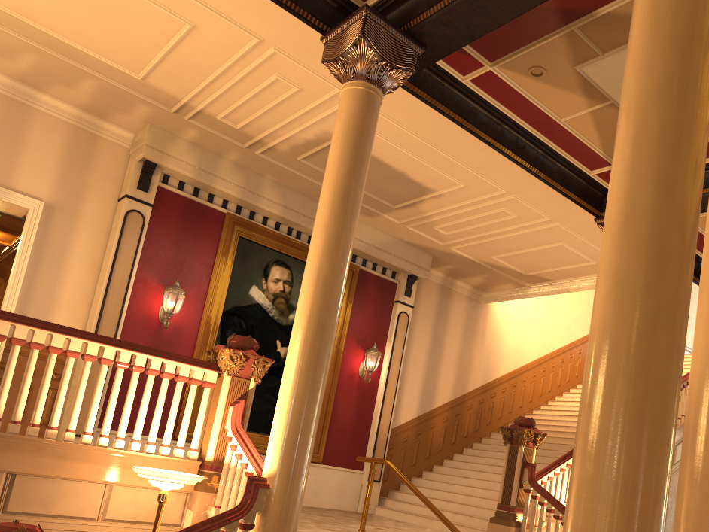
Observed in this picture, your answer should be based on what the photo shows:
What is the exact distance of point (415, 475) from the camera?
474 inches

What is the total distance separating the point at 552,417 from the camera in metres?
13.5

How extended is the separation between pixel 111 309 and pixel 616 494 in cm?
806

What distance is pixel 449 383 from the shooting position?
42.3 feet

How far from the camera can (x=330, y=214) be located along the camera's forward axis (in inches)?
214

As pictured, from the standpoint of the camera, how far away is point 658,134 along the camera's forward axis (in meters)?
2.48

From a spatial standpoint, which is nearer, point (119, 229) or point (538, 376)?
point (119, 229)

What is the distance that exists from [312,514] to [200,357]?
281 centimetres

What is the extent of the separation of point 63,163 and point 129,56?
2116mm

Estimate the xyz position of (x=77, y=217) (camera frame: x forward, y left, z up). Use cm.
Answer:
(931, 368, 61)

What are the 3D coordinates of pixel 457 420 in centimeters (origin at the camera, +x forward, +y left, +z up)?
(1287, -212, -310)

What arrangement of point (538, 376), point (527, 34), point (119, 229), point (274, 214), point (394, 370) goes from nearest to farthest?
point (527, 34) < point (119, 229) < point (274, 214) < point (394, 370) < point (538, 376)

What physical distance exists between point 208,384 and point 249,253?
464 centimetres

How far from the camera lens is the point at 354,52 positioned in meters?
5.76

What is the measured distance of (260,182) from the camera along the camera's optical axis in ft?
33.8

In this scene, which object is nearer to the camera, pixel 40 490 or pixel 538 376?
pixel 40 490

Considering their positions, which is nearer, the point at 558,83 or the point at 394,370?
the point at 558,83

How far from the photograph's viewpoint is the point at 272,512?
15.5 ft

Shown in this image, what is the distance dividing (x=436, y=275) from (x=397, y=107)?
5688 mm

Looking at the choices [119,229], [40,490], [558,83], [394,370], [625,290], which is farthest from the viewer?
[394,370]

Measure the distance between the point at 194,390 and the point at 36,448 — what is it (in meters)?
1.32

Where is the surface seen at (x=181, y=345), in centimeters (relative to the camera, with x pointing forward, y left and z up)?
(959, 246, -116)

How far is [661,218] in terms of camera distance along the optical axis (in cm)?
236
